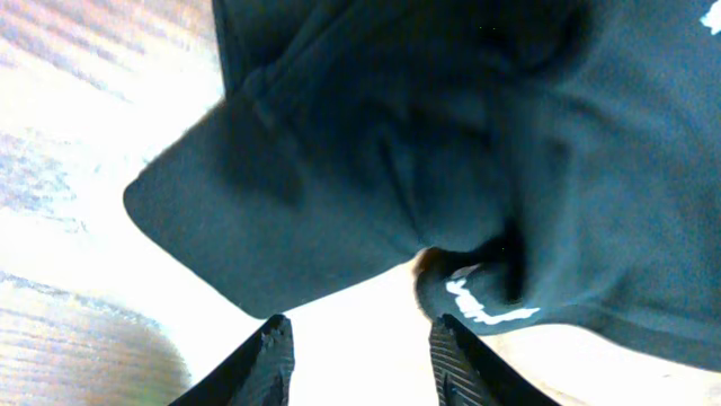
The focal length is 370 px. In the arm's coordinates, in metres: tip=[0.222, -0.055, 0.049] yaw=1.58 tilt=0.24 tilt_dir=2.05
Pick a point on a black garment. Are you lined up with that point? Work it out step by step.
Black garment: at (434, 123)
Spot straight below the gripper: (333, 245)
Offset right in the image ≈ 0.037 m
Offset up in the image ≈ 0.047 m
Image right, in the arm's axes = (cos(yaw), sin(yaw)) = (cos(1.58), sin(1.58)) = (-0.009, 1.000)
Image up, in the arm's axes = (-sin(yaw), cos(yaw)) = (-1.000, -0.009)
Move = offset right · image right + offset up · image up = 0.037 · (-0.009, 1.000) + 0.047 · (-1.000, -0.009) = (-0.047, 0.037) m
Goal = tip + move = (0.222, -0.055) + (-0.047, 0.037) = (0.175, -0.018) m
Distance to move = √((-0.047)² + 0.037²) = 0.060 m
Lined up (within 0.02 m)? 0.060 ≥ 0.02, so no
